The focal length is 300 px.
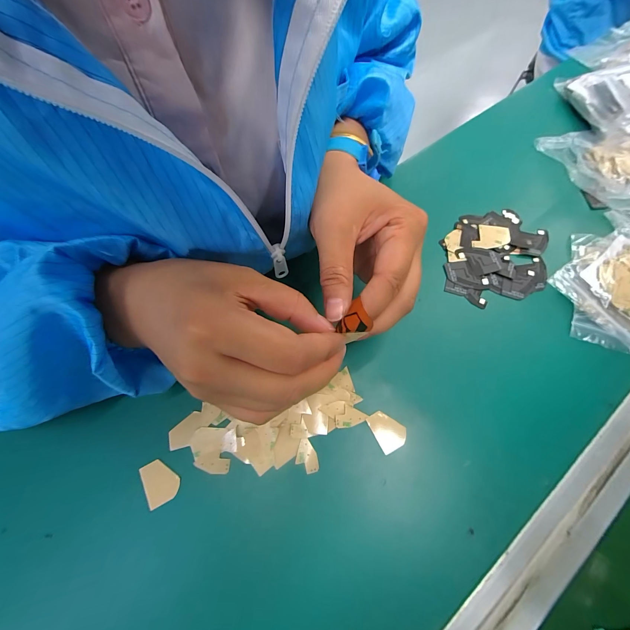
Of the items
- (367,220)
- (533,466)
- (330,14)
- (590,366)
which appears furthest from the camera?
(590,366)

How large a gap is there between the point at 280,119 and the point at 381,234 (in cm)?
8.5

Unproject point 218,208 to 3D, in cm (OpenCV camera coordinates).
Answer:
(-5.5, -6.1, 16.8)

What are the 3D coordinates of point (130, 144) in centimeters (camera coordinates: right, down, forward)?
(-8.7, -8.0, 13.9)

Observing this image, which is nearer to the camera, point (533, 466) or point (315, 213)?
point (315, 213)

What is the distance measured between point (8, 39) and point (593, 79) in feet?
1.809

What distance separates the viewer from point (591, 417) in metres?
0.234

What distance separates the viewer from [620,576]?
210 millimetres

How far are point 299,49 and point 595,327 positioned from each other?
11.73 inches

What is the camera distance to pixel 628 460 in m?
0.223

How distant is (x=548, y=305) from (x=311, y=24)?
0.282 metres

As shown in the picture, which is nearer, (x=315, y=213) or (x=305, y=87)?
(x=305, y=87)

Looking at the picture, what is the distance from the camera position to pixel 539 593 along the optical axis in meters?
0.190

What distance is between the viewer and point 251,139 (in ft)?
0.576

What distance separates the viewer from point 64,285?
14.5 centimetres

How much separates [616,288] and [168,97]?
0.356 metres

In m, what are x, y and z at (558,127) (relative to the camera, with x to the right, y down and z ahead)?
(0.307, -0.236, 0.371)

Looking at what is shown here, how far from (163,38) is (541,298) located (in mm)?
328

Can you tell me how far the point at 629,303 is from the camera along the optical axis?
249mm

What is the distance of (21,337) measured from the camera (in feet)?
0.485

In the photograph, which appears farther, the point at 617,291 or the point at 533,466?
the point at 617,291

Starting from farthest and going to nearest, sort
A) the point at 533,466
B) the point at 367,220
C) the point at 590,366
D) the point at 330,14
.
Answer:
1. the point at 590,366
2. the point at 533,466
3. the point at 367,220
4. the point at 330,14

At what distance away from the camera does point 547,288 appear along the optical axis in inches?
10.73
